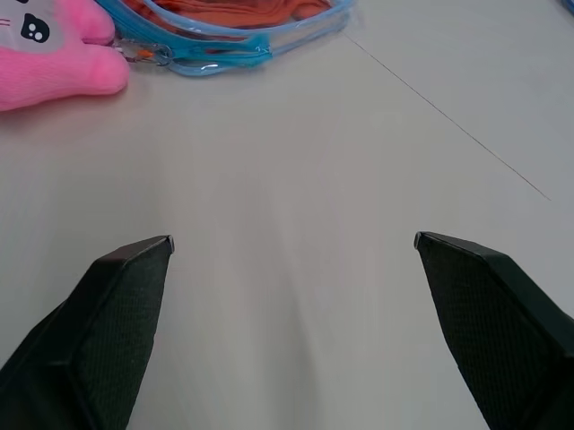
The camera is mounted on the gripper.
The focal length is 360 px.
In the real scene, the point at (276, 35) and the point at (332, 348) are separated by 8.9 in, point to point.
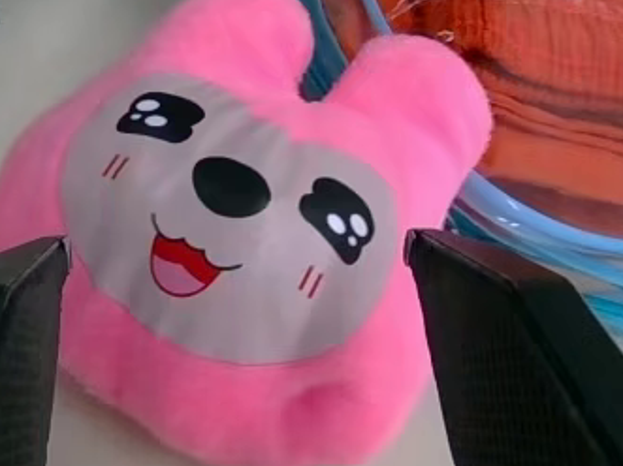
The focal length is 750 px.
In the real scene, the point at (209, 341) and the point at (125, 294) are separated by 0.7 in, point to point.
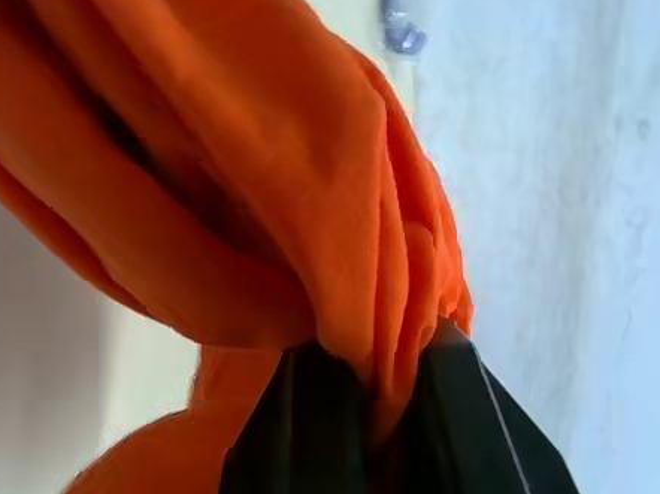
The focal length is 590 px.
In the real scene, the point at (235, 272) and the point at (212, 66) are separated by 1.1 in, point to point.
